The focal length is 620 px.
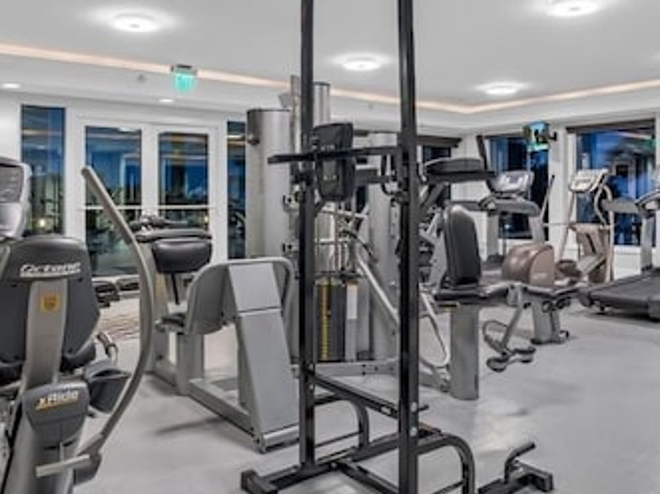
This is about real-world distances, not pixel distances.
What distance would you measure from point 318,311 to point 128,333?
2.25 metres

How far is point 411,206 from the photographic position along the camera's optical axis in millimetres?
2072

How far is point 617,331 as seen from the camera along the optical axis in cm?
569

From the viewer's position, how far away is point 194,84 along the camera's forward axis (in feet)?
22.2

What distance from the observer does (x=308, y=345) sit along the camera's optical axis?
8.60 feet

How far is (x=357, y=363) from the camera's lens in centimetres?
418

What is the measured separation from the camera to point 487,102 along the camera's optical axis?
9.22m

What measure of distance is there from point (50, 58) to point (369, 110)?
4.35m

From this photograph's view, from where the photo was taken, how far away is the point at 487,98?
886 centimetres

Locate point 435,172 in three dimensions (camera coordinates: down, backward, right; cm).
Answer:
(-31, -247, 43)

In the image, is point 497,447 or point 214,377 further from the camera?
point 214,377

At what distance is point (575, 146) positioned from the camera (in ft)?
30.8

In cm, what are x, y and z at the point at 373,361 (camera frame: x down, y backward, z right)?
(78, -431, 31)

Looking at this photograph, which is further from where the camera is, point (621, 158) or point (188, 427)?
point (621, 158)

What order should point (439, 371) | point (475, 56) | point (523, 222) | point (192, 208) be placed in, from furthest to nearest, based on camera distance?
point (523, 222)
point (192, 208)
point (475, 56)
point (439, 371)

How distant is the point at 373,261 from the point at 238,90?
4129 mm

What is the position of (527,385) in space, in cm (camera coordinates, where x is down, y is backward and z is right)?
(90, -409, 129)

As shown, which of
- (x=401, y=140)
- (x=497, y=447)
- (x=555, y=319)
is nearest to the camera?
(x=401, y=140)

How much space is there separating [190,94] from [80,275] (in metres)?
5.88

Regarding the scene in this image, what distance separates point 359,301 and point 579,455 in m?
1.84

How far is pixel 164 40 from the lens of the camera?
5.54 meters

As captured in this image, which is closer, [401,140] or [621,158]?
[401,140]

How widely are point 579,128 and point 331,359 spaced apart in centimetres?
673
